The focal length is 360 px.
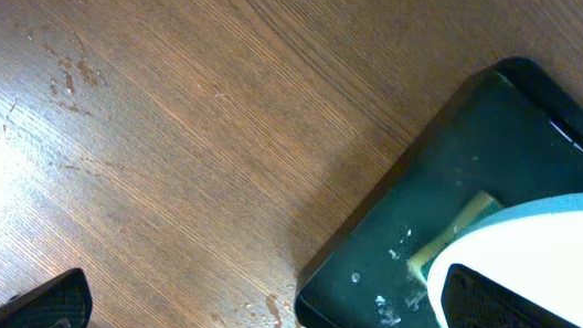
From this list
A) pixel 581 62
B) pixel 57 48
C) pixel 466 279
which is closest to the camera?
pixel 466 279

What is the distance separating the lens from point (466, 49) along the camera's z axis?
31.4 centimetres

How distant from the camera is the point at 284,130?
0.309 meters

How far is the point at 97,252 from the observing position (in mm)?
309

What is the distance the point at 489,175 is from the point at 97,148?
344 millimetres

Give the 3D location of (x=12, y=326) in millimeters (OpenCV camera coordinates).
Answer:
(-53, 31, 65)

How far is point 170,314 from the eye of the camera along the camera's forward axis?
32.3cm

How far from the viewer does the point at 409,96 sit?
315mm

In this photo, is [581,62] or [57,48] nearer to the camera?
[57,48]

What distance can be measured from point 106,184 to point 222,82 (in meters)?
0.135

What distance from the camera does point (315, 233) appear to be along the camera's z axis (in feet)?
1.064

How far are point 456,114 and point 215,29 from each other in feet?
0.711

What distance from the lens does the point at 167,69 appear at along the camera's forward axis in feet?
0.961

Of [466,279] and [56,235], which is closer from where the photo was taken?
[466,279]

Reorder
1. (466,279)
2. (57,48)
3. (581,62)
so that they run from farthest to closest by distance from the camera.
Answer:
(581,62) → (57,48) → (466,279)

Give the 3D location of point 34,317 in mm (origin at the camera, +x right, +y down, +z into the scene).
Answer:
(-53, 32, 71)

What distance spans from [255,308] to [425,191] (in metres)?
0.186

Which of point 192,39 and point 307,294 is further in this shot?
point 307,294

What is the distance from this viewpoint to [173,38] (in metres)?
0.290

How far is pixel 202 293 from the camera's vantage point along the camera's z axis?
0.323 m

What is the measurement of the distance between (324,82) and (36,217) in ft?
0.909

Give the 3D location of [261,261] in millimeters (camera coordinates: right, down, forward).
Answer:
(-28, 88, 324)

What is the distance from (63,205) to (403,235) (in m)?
0.302
